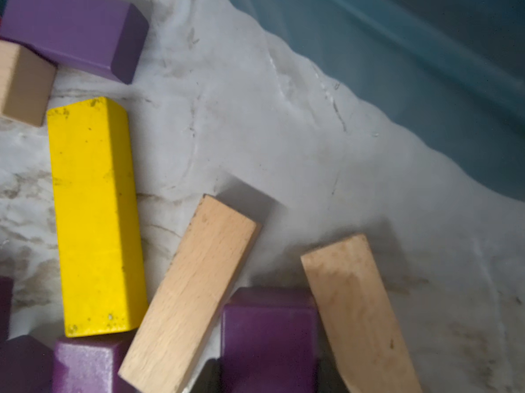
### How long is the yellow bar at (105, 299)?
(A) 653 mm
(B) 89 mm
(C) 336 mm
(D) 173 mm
B

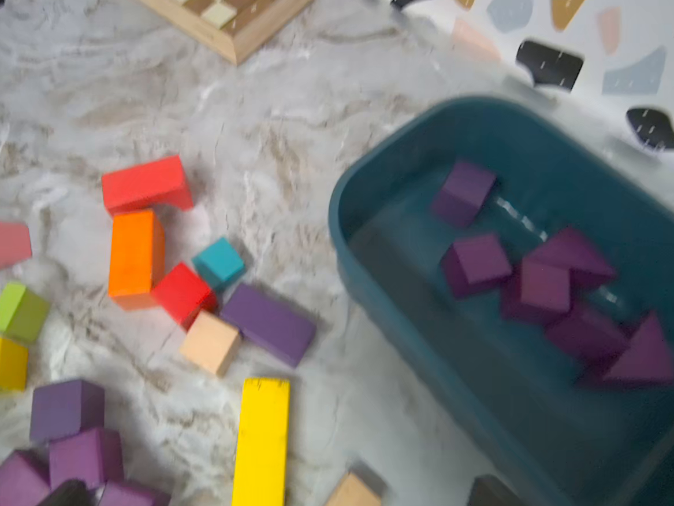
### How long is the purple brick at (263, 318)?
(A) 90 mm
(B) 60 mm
B

